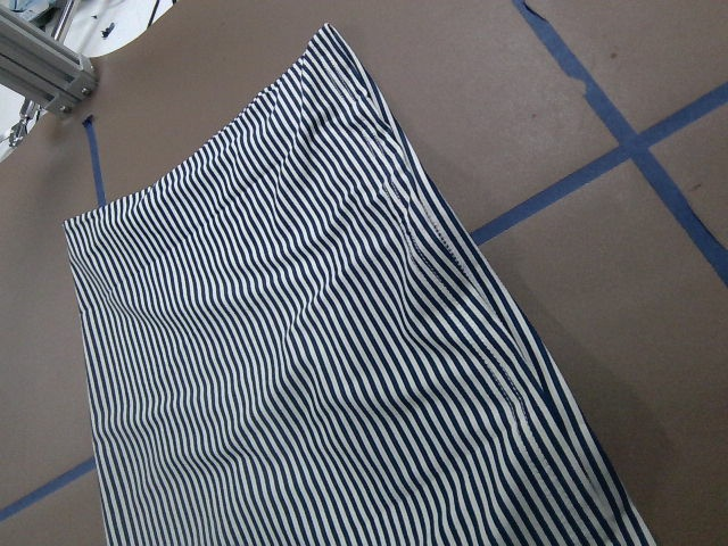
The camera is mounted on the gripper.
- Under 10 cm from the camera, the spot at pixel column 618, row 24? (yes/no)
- No.
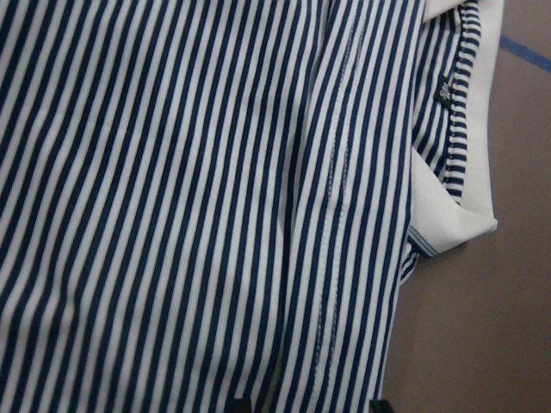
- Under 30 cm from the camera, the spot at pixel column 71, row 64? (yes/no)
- Yes.
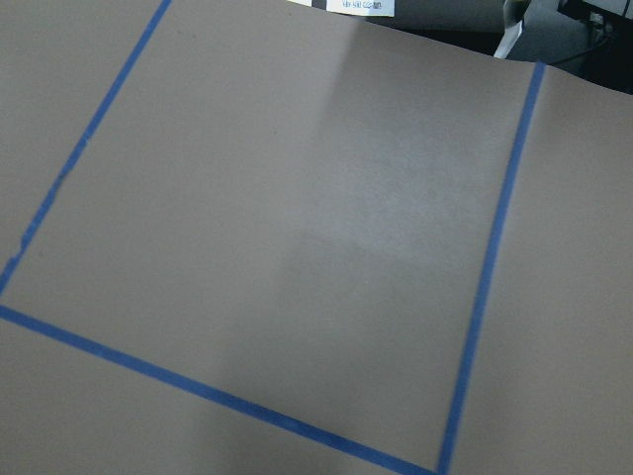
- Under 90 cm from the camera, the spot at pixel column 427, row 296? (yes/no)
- Yes.
